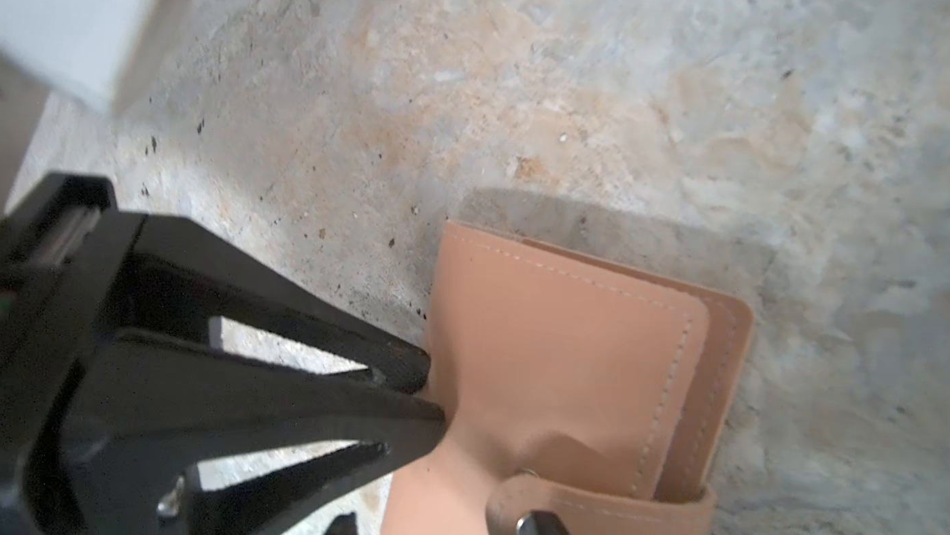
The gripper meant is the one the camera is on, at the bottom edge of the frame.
<question>Does the tan card holder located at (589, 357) lie left or right of the jaws?</question>
<answer>right</answer>
<question>how far do the fingers have to go forward to get to the tan card holder
(in inches) Number only.</question>
<answer>1.0</answer>
